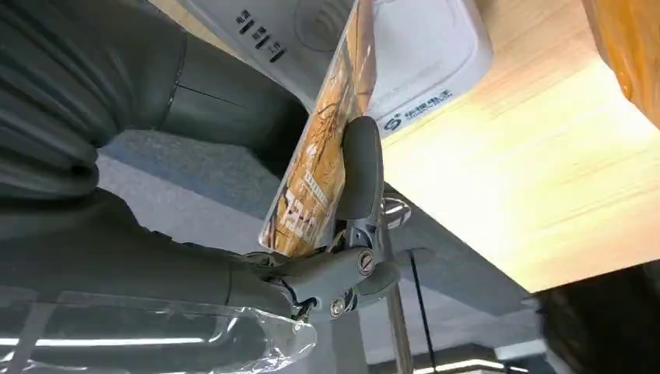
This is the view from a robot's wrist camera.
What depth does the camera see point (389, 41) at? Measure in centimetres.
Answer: About 13.5cm from the camera.
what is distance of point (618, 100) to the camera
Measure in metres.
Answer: 0.214m, roughly.
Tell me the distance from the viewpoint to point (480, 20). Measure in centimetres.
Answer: About 13.7cm.
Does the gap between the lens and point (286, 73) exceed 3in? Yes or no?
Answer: yes
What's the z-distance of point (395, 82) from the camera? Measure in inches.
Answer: Maybe 6.0in.
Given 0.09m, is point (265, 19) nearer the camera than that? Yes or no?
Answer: no
